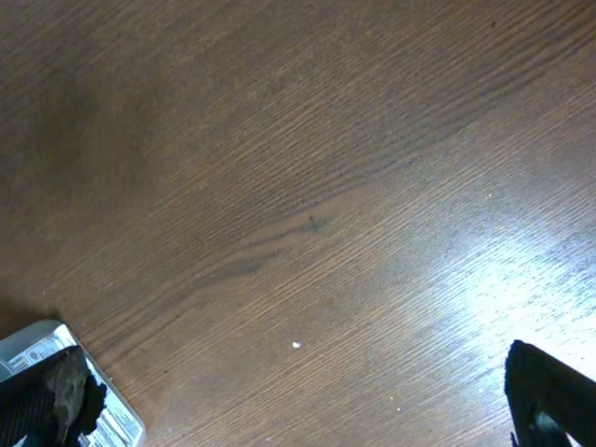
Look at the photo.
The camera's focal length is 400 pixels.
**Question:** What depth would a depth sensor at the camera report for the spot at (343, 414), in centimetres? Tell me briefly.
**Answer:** The spot at (343, 414) sits about 28.3 centimeters away.

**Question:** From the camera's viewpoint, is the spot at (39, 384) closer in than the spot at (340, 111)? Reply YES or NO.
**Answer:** YES

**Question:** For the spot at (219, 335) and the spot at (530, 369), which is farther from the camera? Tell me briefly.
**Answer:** the spot at (219, 335)

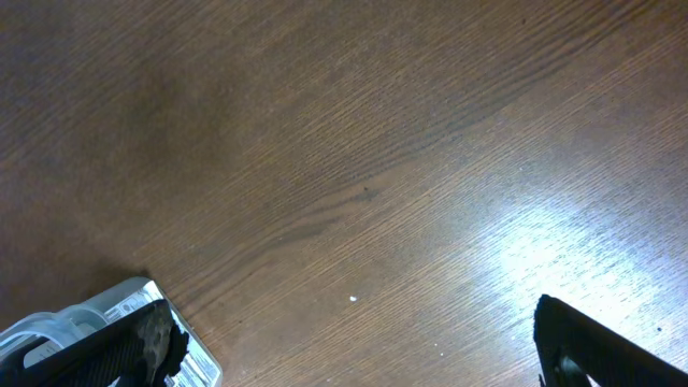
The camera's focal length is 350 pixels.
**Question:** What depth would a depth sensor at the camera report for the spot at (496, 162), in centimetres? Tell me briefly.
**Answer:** The spot at (496, 162) sits about 26.1 centimeters away.

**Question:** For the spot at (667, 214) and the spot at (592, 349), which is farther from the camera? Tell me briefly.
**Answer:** the spot at (667, 214)

